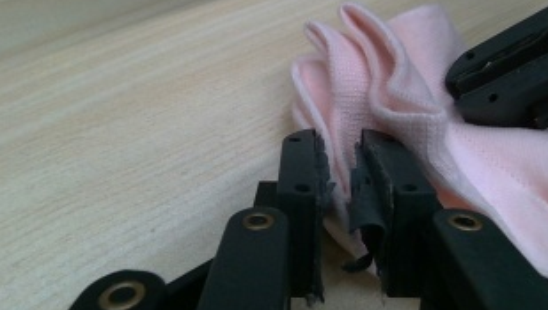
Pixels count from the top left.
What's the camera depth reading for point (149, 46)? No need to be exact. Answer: Around 14 cm.
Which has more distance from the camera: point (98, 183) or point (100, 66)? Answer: Point (100, 66).
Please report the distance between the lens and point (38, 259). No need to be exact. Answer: Around 10 cm.
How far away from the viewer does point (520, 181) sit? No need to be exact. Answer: Around 9 cm.
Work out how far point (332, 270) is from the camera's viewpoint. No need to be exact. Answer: Around 10 cm.
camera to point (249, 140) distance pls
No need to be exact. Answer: Around 13 cm.
